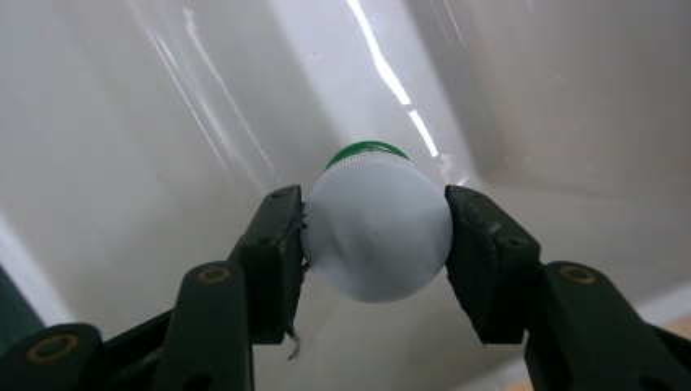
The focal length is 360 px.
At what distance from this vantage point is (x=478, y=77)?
0.636 ft

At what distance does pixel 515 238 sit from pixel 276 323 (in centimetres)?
5.5

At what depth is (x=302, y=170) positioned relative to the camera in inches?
8.00

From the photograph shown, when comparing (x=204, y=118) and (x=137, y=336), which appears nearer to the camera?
(x=137, y=336)

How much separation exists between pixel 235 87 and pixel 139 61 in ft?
0.175

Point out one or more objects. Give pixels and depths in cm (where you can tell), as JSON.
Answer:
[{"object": "green cap", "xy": [344, 152]}, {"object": "small white bottle", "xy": [375, 237], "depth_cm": 9.1}]

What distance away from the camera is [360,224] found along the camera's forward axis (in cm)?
9.1

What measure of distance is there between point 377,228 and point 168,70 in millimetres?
164

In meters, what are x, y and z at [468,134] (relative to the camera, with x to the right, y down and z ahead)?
(0.070, -0.034, 0.200)

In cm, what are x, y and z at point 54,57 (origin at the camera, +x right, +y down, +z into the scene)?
(-15.6, -7.4, 18.8)

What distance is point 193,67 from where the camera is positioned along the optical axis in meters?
0.192

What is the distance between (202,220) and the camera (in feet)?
0.682

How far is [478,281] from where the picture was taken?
0.081 m

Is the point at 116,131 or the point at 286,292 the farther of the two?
the point at 116,131

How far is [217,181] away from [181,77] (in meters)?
0.060

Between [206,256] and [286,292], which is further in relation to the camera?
[206,256]

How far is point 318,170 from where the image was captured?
20.3cm

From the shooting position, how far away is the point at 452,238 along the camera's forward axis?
9.3cm
